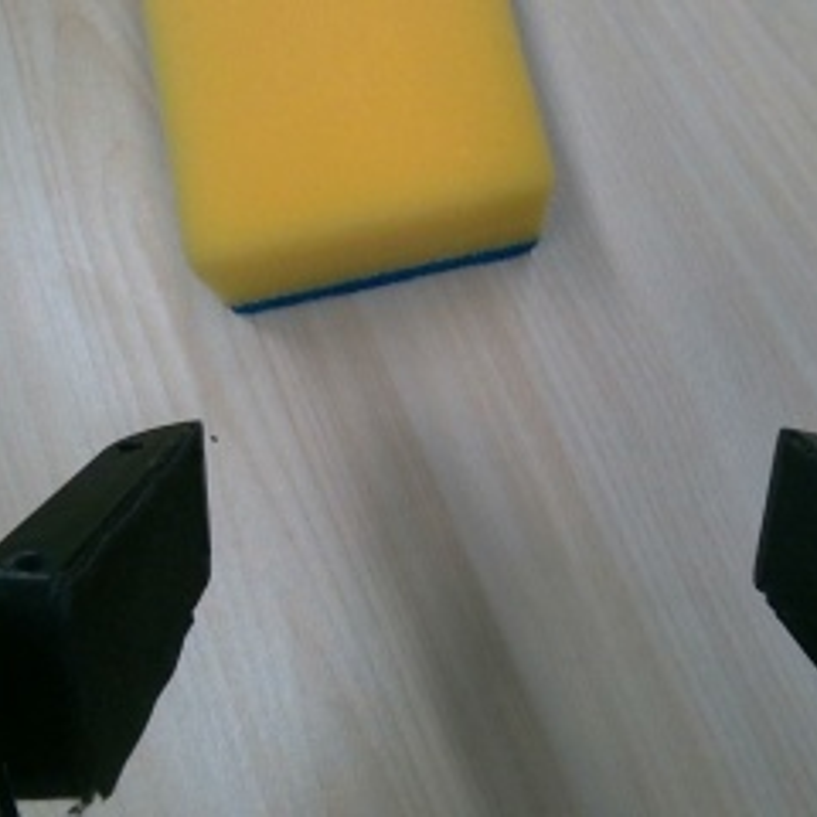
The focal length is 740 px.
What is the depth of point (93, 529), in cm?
7.0
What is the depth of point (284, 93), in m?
0.136
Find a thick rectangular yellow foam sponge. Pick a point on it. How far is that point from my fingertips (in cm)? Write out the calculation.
Where the fingertips would meet: pixel (468, 465), depth ~ 11.2 cm
Thick rectangular yellow foam sponge: pixel (355, 124), depth ~ 13.4 cm
Ahead = object depth - fingertip depth = 13.4 - 11.2 = 2.2 cm
Right of the fingertips ~ -1.9 cm
Down from the fingertips ~ -6.0 cm
Total distance = sqrt(ahead**2 + right**2 + down**2) = sqrt(2.2**2 + (-1.9)**2 + (-6.0)**2) = 6.7 cm
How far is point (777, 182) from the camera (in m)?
0.165
